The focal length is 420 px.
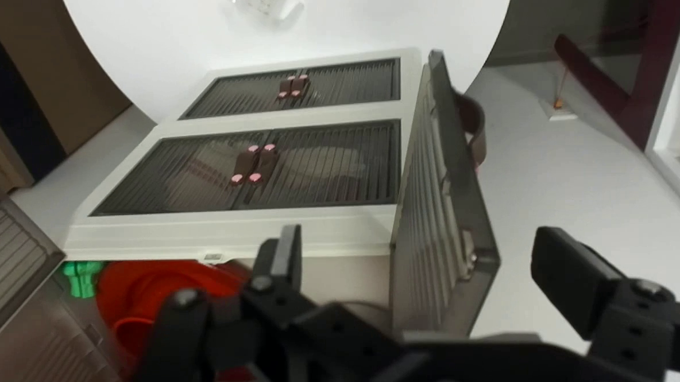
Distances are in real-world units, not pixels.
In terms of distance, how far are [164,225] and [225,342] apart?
0.415 meters

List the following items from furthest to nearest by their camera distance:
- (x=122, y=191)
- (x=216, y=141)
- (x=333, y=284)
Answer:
(x=216, y=141), (x=122, y=191), (x=333, y=284)

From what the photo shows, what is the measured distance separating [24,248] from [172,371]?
483 mm

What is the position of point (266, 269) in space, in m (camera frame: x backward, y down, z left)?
(-0.127, 0.024, 0.022)

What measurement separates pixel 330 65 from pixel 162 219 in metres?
0.496

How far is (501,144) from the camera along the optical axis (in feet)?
3.731

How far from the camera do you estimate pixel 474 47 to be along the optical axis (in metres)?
0.852

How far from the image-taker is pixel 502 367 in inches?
3.47

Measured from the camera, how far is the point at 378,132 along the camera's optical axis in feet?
1.928

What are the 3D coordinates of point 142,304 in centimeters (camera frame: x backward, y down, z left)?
(-51.6, 14.1, 24.3)

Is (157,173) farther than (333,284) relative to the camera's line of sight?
Yes

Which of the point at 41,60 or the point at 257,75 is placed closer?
the point at 257,75

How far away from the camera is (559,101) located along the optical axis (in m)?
1.245

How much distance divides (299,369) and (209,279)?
1.392ft

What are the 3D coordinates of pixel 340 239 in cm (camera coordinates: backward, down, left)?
(-42.4, 4.9, 0.0)

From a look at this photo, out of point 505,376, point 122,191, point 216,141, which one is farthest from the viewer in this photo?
point 216,141

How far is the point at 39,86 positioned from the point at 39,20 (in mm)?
196

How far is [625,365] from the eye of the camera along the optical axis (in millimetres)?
81

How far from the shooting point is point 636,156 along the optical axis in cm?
100.5

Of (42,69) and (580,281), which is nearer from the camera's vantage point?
(580,281)

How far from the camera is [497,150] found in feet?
3.659

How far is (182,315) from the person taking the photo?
0.329 feet

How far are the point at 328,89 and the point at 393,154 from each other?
0.890 ft
